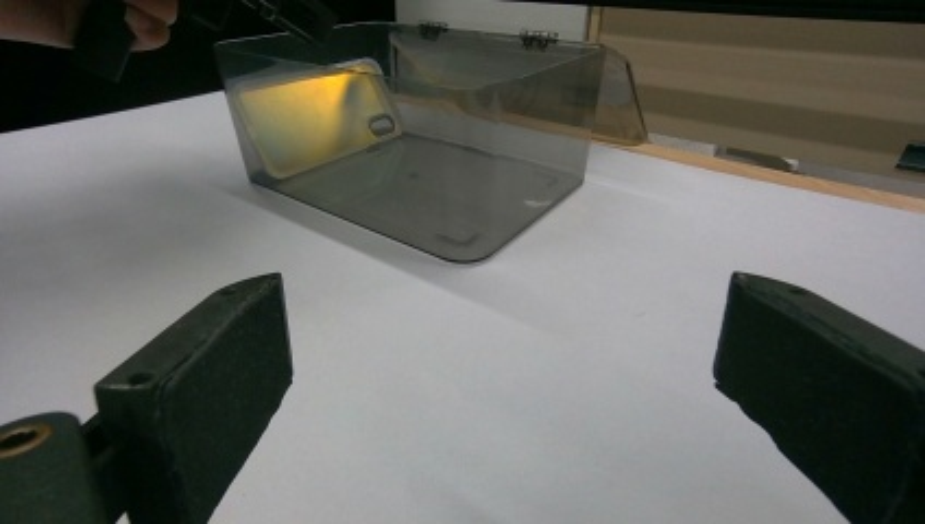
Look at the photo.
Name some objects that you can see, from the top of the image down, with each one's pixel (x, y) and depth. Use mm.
- yellow phone case: [295, 125], 301 mm
- transparent plastic box: [437, 140], 236 mm

